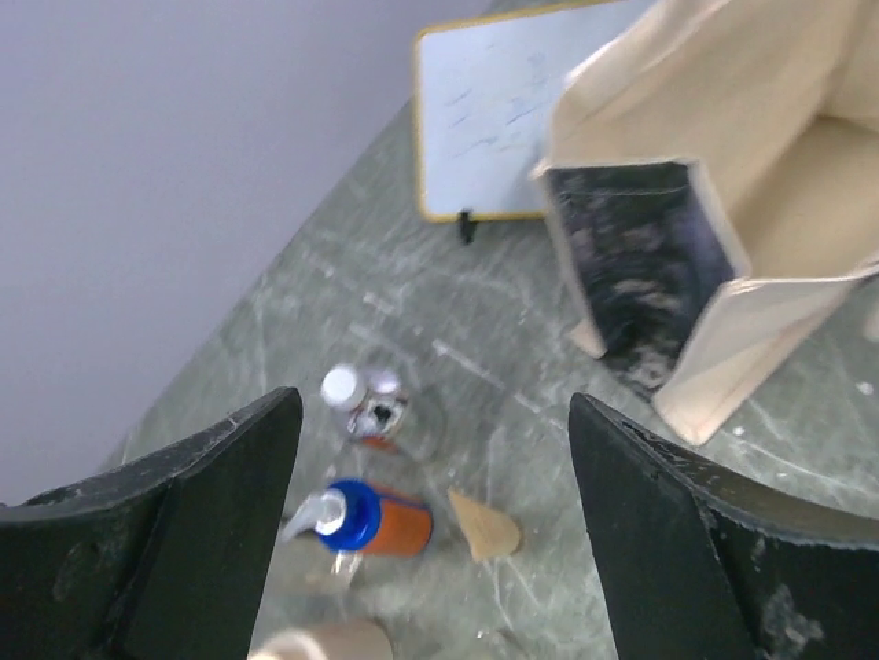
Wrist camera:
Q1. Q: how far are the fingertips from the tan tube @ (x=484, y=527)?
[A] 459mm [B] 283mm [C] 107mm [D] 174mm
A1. B

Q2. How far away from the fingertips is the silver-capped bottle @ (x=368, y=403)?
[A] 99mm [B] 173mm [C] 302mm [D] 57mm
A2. C

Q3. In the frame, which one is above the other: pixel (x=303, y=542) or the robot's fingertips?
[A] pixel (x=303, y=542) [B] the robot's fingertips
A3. B

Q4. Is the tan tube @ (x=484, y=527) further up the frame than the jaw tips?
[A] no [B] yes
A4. A

